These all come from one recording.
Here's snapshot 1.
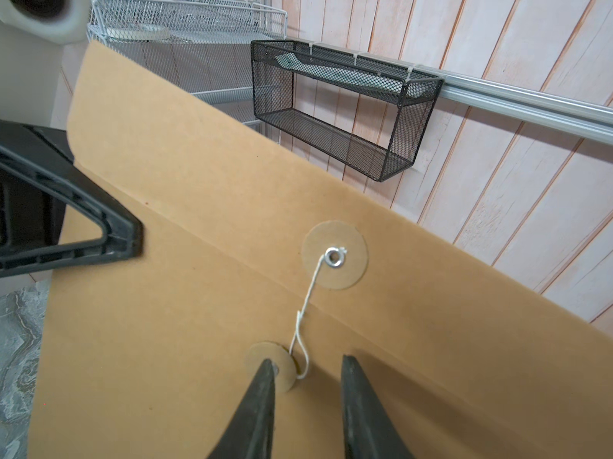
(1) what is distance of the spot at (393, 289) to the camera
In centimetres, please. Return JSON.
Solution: {"result_cm": 9.2}
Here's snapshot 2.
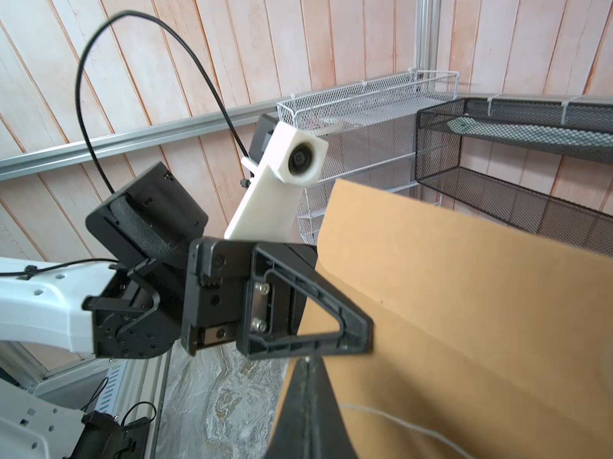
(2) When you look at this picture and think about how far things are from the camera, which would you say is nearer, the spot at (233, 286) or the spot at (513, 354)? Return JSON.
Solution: {"result": "spot at (513, 354)"}
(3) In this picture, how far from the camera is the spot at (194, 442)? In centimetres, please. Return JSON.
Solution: {"result_cm": 44.7}
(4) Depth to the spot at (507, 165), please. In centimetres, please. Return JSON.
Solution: {"result_cm": 48.5}
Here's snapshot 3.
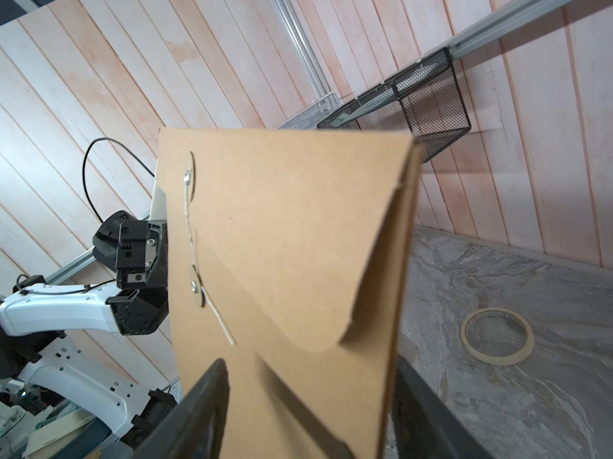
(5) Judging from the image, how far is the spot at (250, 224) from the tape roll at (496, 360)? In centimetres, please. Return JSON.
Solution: {"result_cm": 44.0}
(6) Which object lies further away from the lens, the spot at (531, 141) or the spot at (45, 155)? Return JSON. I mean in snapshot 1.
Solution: {"result": "spot at (531, 141)"}
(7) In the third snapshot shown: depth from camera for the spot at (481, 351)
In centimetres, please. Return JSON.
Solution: {"result_cm": 38.4}
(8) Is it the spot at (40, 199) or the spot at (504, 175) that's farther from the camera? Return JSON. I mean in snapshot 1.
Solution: {"result": "spot at (504, 175)"}
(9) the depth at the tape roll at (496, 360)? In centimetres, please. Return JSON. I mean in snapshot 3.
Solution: {"result_cm": 36.4}
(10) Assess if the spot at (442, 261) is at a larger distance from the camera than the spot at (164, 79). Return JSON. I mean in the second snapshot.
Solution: {"result": false}
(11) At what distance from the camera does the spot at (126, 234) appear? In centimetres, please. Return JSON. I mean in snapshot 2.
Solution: {"result_cm": 19.6}
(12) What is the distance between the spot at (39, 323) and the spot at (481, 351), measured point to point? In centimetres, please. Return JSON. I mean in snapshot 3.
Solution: {"result_cm": 65.4}
